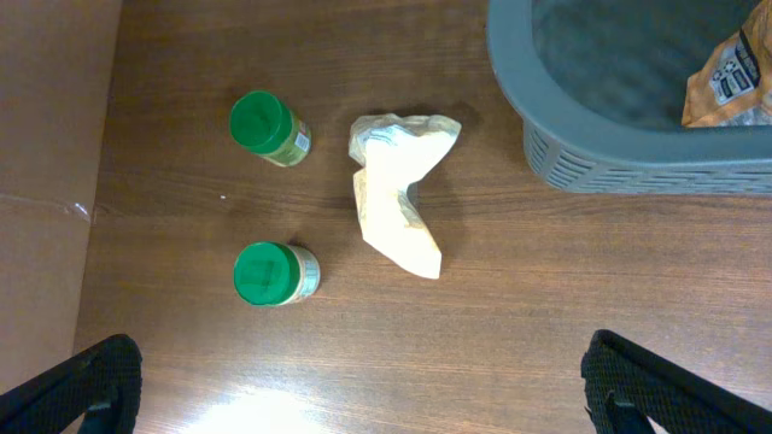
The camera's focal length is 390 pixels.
I'd like to know the width of the green-lidded jar near (269, 130). Answer in a sentence.
It measures about 6.3 centimetres.
the depth at the green-lidded jar near (269, 130)? Tell me briefly.
Roughly 42.5 centimetres.
How long do you think the green-lidded jar near (269, 130) is? Answer in a sentence.
I make the green-lidded jar near (269, 130) about 9.6 centimetres.
